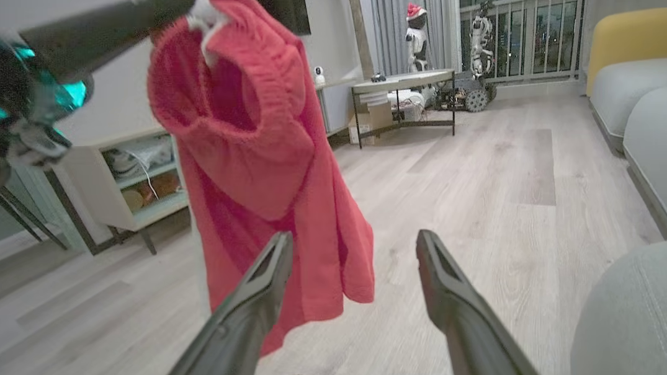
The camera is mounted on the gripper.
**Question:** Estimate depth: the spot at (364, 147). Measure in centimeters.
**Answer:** 241.4 cm

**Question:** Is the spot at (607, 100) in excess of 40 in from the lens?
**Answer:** yes

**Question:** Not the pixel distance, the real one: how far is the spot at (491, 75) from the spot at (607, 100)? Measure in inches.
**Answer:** 65.2 in

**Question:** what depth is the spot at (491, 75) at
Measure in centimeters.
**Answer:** 312.9 cm

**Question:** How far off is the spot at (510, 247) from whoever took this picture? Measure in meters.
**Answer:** 0.956 m

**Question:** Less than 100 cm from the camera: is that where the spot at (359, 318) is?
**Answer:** yes

